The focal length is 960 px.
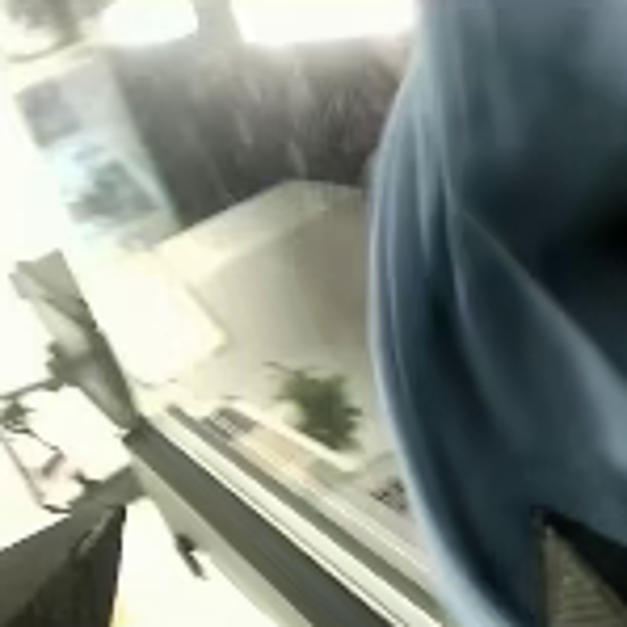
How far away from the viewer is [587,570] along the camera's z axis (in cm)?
16.1

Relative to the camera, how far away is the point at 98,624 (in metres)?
0.179

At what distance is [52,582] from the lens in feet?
0.507

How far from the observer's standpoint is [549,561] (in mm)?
182

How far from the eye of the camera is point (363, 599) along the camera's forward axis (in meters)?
0.591

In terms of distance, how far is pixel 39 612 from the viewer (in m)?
0.150

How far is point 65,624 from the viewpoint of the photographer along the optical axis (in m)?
0.161

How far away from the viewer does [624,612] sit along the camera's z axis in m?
0.146

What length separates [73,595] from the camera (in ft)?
0.539
